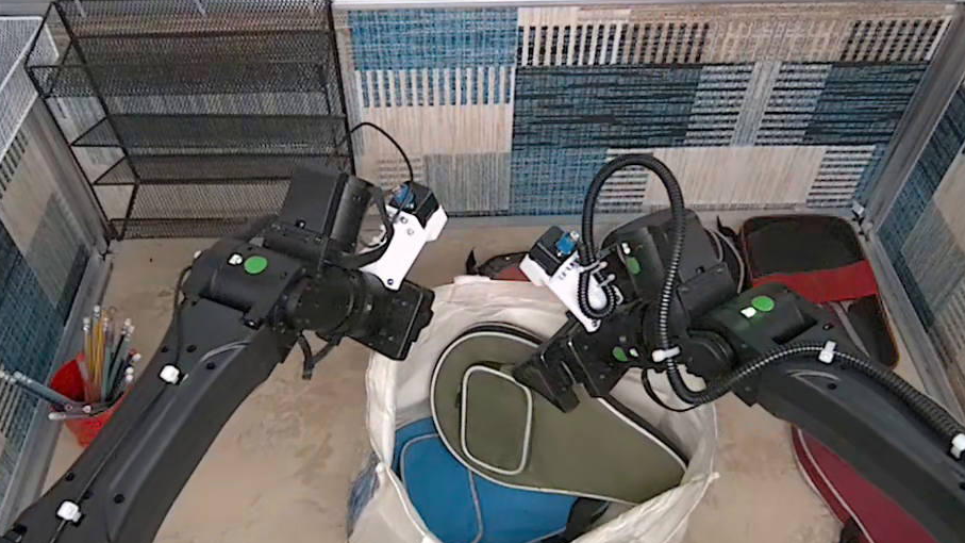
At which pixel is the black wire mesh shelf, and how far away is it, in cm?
(146, 79), 107.5 cm
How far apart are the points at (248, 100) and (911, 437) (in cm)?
90.7
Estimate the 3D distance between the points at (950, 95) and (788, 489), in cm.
57.1
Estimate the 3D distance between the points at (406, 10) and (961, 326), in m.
0.830
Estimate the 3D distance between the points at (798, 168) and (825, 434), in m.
0.778
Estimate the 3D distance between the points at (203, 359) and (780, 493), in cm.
72.7
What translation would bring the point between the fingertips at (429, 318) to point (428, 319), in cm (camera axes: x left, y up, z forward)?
0.1, -0.1, -1.2
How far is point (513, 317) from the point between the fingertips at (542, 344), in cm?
5.3
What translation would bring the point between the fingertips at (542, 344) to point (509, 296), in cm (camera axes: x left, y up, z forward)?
3.3, 4.8, 0.2
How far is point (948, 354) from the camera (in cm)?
110.1
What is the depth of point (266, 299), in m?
0.532
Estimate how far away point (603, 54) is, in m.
1.060
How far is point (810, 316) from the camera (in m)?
0.571
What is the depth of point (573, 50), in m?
1.056
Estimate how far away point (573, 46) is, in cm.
105.0
